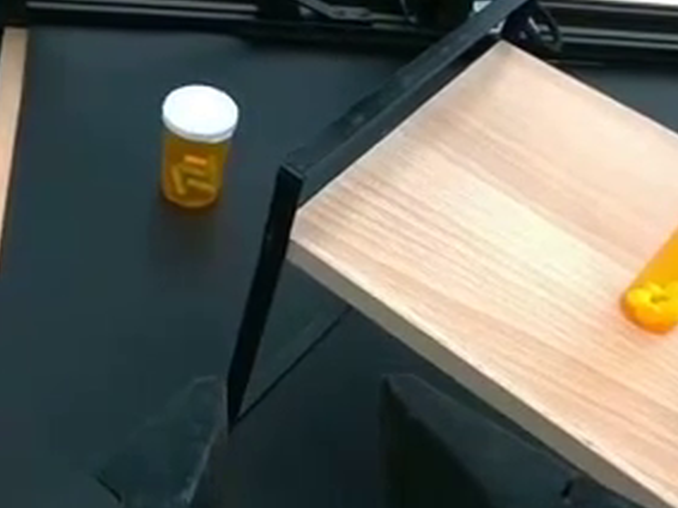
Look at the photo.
I want to know how far the spot at pixel (56,267) is from the white cap at (200,109). I need it in inches. A rough figure will do. Use a full sentence. The spot at pixel (56,267) and the white cap at (200,109) sit about 5 in from each other.
Check if the white cap at (200,109) is closer to camera than the spot at pixel (269,475). True or false? False.
Which of the two, the spot at pixel (420,398) or the spot at pixel (168,32), is further from the camera? Use a full sentence. Given the spot at pixel (420,398) and the spot at pixel (168,32), the farther one from the lens is the spot at pixel (168,32).
the camera and the spot at pixel (518,398) more than 7 in apart? True or false? True.
What's the front-to-back distance from the spot at pixel (56,267) to the spot at pixel (274,61), relative to the camera, in inches? A rough figure will do. Use a full sentence. Compared with the spot at pixel (56,267), the spot at pixel (274,61) is farther from the lens by 7 in.
I'd like the distance from the camera to the spot at pixel (616,51). I need it in inches. A rough figure will do. Use a full sentence. In camera coordinates, the spot at pixel (616,51) has a depth of 28 in.
